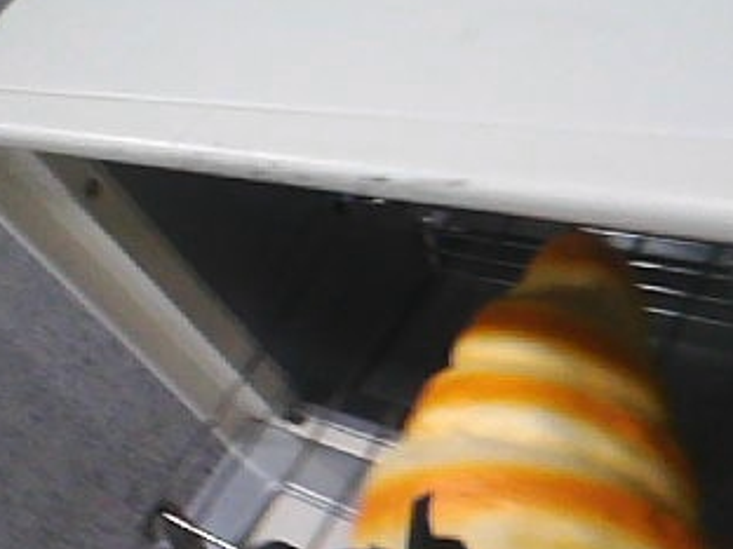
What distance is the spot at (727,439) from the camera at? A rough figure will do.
approximately 33 cm
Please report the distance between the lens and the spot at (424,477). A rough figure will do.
approximately 26 cm
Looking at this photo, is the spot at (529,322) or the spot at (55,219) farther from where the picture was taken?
the spot at (55,219)
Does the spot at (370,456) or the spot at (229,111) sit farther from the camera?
the spot at (370,456)
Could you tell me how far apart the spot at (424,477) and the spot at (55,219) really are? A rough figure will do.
approximately 13 cm
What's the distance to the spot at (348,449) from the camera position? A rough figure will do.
approximately 38 cm
